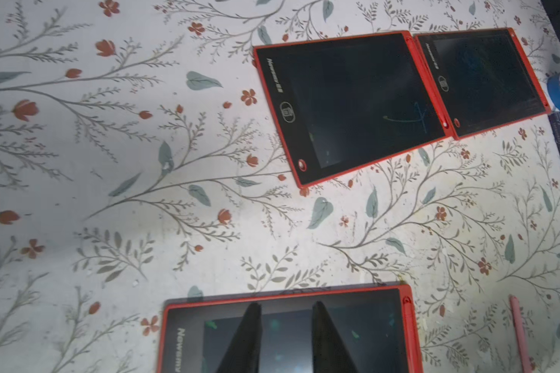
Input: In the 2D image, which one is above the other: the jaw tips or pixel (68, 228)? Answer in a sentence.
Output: Pixel (68, 228) appears above the jaw tips in the 2D image.
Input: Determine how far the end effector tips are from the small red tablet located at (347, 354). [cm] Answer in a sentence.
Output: The small red tablet located at (347, 354) sits 3 centimetres from the gripper's fingertips.
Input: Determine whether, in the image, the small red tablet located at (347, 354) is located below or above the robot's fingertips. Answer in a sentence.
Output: In the image, the small red tablet located at (347, 354) is below the robot's fingertips.
